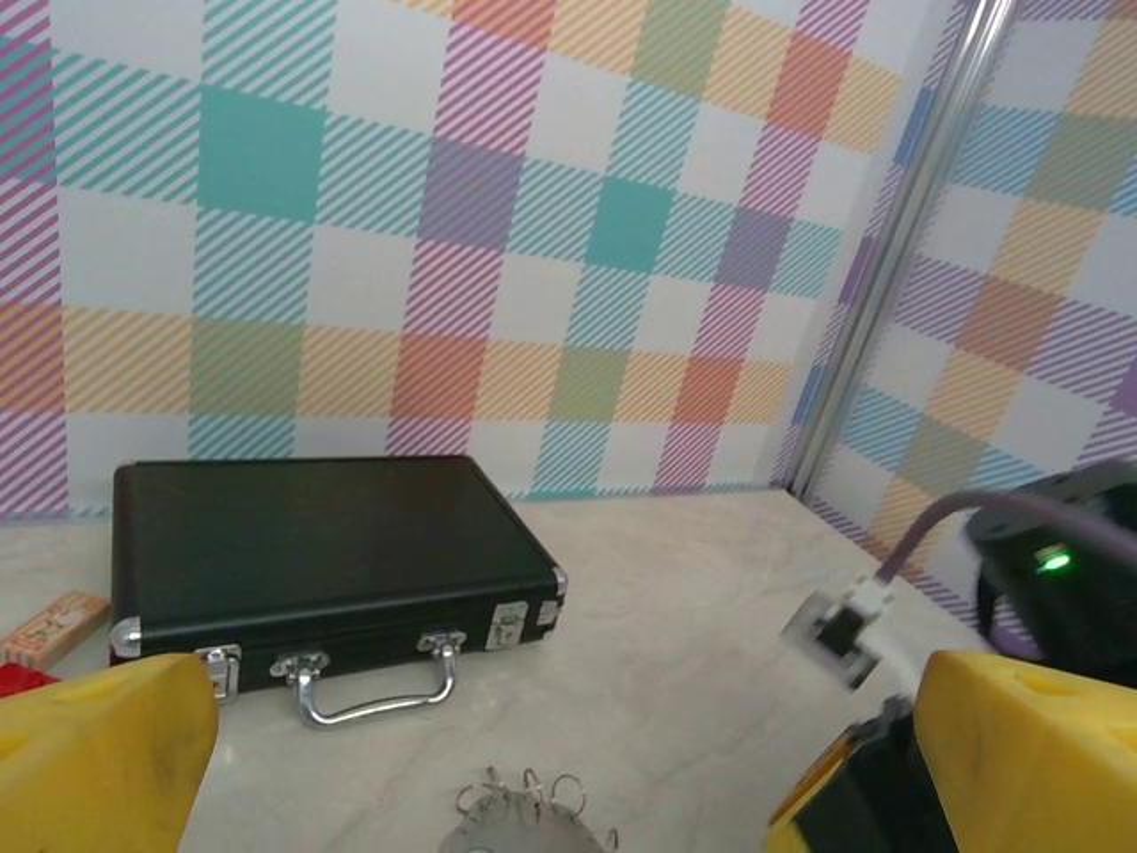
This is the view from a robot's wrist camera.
Give the horizontal direction the black case at 341,558 has to move in to be centred in the image.
right

Which 3D move takes the handle at 297,667 to the black case at 341,558, stated as camera left/right, up/down and forward/back distances? (in mm)
right 13, up 58, forward 50

